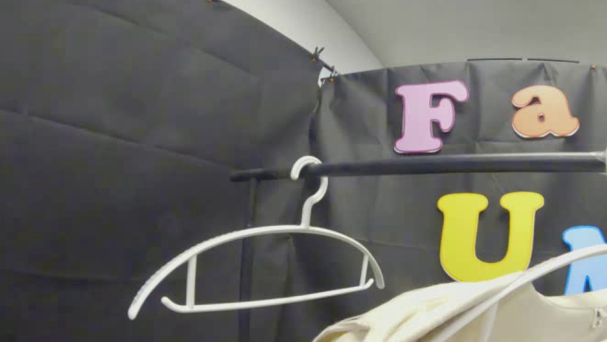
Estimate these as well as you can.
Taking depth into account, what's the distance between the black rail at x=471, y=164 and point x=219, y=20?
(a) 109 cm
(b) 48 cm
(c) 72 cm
a
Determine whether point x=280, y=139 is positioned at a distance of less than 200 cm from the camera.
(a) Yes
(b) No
a
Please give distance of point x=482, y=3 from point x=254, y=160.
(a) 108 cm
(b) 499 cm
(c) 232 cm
c
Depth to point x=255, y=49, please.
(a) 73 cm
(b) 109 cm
b
